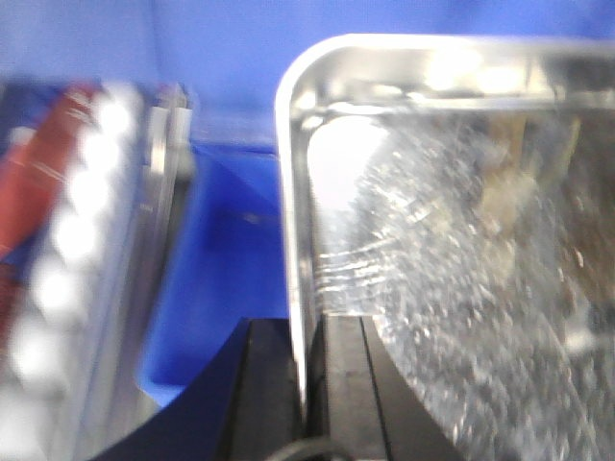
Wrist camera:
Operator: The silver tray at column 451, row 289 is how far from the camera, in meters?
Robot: 0.160 m or so.
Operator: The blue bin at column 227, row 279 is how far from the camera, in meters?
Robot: 0.845 m or so.
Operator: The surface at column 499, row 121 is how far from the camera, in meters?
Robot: 0.184 m or so.
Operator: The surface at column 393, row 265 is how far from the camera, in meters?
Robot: 0.158 m or so.
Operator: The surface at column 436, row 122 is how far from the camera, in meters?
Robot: 0.177 m or so.
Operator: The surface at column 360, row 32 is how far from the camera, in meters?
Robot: 0.346 m or so.
